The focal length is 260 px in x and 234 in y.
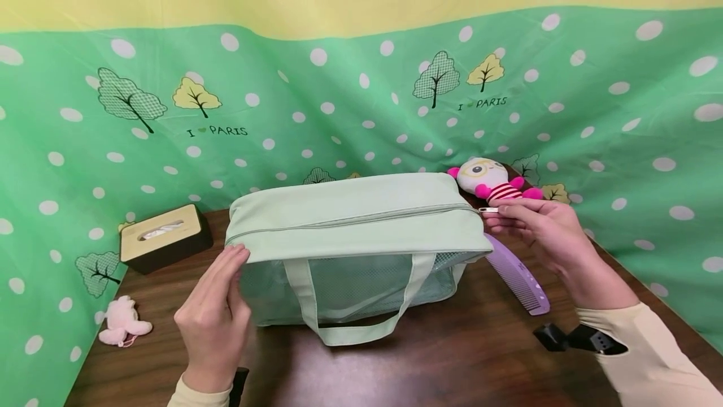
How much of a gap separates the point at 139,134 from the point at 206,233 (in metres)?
0.276

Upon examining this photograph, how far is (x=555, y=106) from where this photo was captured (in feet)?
1.784

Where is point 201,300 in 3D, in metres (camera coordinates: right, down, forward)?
(-0.145, 0.103, 0.254)

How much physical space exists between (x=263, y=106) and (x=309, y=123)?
0.101 m

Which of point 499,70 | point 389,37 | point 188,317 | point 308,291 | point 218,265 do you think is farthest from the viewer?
point 499,70

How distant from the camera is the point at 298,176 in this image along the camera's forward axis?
674 mm

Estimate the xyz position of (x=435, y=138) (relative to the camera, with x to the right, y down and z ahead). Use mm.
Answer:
(212, -185, 666)

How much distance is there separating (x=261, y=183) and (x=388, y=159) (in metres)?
0.330

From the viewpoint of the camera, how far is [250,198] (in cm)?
36.7

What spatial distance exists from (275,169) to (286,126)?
123mm

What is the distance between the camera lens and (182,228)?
590 millimetres

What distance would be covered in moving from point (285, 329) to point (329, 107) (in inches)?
17.96

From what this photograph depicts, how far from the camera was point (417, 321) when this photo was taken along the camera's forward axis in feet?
1.503

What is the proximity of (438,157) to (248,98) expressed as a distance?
0.493m

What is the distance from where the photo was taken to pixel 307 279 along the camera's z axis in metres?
0.307

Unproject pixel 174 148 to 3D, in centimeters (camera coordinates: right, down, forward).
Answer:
(-36.3, -12.6, 53.8)

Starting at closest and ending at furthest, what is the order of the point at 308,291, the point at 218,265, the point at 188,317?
the point at 188,317 → the point at 218,265 → the point at 308,291

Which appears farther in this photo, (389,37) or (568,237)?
(389,37)

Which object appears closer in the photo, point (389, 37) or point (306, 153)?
point (389, 37)

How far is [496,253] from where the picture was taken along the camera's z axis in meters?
0.544

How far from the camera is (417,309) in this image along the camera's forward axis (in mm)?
473

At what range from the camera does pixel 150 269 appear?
575mm

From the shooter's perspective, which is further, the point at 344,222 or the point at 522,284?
the point at 522,284
